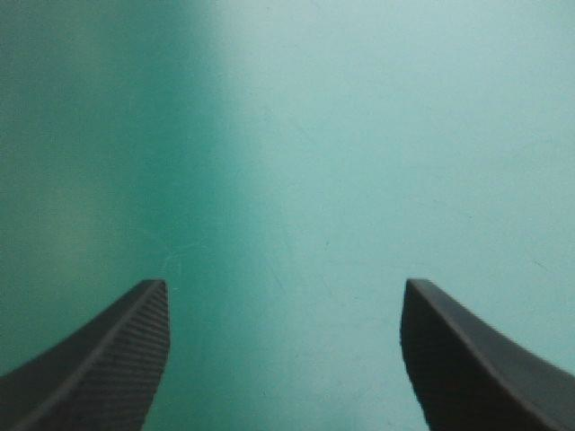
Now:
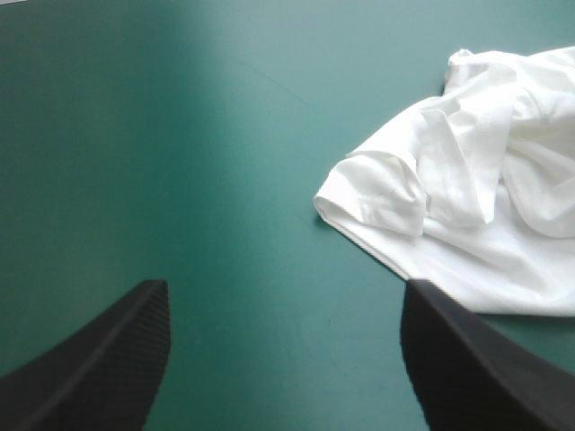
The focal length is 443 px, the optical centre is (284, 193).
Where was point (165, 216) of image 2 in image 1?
[136, 117]
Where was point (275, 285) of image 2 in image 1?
[263, 201]
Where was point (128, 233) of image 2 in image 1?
[89, 132]
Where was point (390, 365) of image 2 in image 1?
[396, 297]
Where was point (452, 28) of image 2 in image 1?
out of view
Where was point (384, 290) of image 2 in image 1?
[394, 215]
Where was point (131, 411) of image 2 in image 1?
on the gripper
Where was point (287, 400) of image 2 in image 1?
[271, 331]
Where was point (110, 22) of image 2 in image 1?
out of view
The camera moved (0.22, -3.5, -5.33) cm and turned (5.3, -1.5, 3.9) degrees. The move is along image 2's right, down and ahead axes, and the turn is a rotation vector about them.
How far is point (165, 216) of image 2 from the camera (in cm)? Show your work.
In image 1: (136, 117)
Lens distortion: small
Corrected for the turn = (136, 117) rotated by (-5.3, 1.5, -3.9) degrees = (147, 169)
Disparity in y = 169 - 216 = -47 px
Pixels from centre = 169 - 193 = -24 px
Depth = (focal length × move down - pixels from centre × move ahead) / disparity = (443 × (-3.5) - (-24) × (-5.33)) / (-47) = (-1550.5 - 127.92) / (-47) = -1678.42 / (-47) = 35.7 cm
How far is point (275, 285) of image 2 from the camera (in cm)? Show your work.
In image 1: (263, 201)
Lens distortion: small
Corrected for the turn = (263, 201) rotated by (-5.3, 1.5, -3.9) degrees = (277, 243)
Disparity in y = 243 - 285 = -42 px
Pixels from centre = 243 - 193 = 50 px
Depth = (focal length × move down - pixels from centre × move ahead) / disparity = (443 × (-3.5) - 50 × (-5.33)) / (-42) = (-1550.5 - (-266.5)) / (-42) = -1284 / (-42) = 30.6 cm
